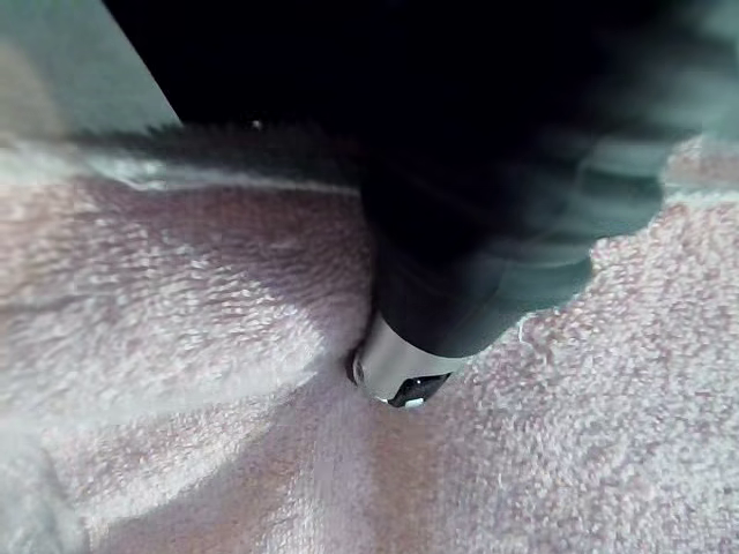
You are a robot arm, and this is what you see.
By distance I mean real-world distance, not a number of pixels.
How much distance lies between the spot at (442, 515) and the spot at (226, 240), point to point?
About 9 cm, straight-line.
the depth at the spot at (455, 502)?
The camera is 9 cm from the spot at (455, 502).
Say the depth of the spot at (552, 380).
That's 9 cm.
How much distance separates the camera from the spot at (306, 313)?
Close to 7 cm.
